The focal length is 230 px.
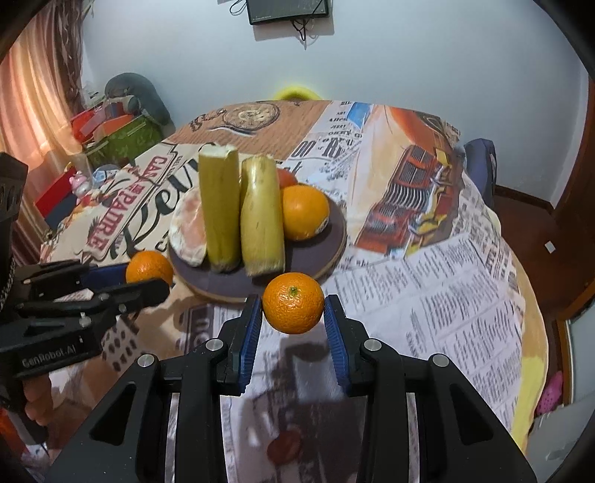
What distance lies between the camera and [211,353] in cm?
7.2

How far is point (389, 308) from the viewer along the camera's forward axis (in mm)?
174

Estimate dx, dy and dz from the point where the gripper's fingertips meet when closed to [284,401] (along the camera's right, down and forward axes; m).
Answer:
(-0.006, 0.076, 0.010)

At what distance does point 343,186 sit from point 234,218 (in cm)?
16.2

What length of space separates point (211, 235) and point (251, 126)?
1.158 feet

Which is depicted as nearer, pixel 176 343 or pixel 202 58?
pixel 176 343

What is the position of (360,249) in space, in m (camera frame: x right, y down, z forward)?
(0.069, 0.004, 0.219)

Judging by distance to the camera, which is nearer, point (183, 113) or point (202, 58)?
point (202, 58)

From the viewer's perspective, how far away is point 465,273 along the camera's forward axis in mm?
181

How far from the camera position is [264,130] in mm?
432

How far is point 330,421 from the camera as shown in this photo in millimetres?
125

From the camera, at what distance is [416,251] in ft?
0.682

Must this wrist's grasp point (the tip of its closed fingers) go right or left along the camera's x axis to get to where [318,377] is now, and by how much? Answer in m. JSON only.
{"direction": "right", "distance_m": 0.019}

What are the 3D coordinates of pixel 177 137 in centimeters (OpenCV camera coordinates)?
(-26.7, -25.7, 45.5)

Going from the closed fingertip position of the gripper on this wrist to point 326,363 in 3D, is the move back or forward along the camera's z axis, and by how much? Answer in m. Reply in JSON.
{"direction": "forward", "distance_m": 0.027}

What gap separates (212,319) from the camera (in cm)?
18.6

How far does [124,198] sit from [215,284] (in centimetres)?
28.5

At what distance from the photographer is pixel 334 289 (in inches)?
7.72

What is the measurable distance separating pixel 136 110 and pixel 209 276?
157.7 centimetres

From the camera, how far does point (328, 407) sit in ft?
0.436

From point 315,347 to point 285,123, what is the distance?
43.9 cm

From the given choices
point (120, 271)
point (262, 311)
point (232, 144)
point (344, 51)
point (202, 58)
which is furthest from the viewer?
point (202, 58)

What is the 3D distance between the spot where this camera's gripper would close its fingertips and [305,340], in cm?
5.7

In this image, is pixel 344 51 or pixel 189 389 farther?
pixel 344 51

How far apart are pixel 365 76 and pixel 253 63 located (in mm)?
602

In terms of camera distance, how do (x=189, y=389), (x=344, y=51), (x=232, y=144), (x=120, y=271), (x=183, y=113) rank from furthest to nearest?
(x=183, y=113) → (x=344, y=51) → (x=232, y=144) → (x=120, y=271) → (x=189, y=389)

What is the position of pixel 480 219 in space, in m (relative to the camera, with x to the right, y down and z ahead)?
(0.255, -0.036, 0.229)
